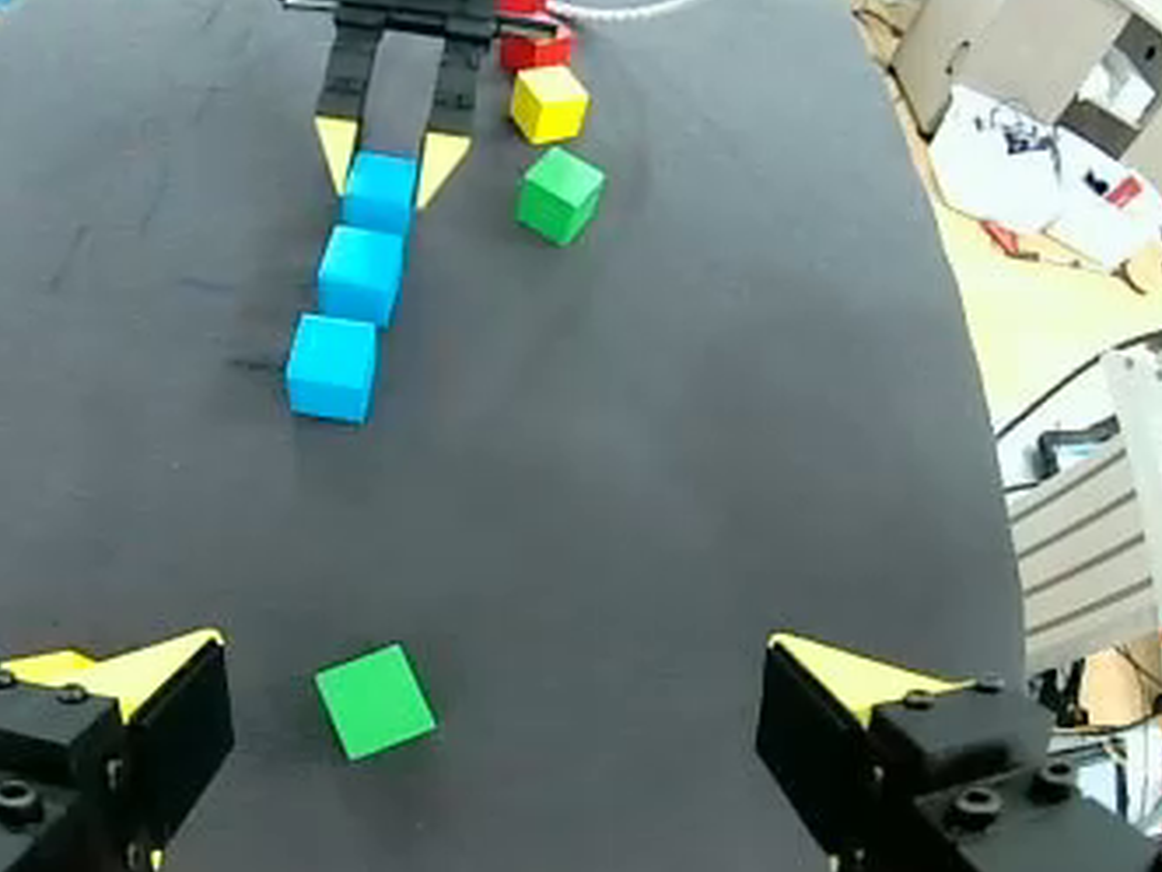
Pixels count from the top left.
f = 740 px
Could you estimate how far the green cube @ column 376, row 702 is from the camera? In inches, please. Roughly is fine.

~9 inches

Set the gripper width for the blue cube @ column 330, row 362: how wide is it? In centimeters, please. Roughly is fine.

~3 centimeters

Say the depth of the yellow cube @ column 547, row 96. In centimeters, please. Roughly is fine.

~38 centimeters

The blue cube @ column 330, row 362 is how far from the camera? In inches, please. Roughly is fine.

~11 inches

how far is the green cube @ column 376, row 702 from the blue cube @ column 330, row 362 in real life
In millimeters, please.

~128 millimeters

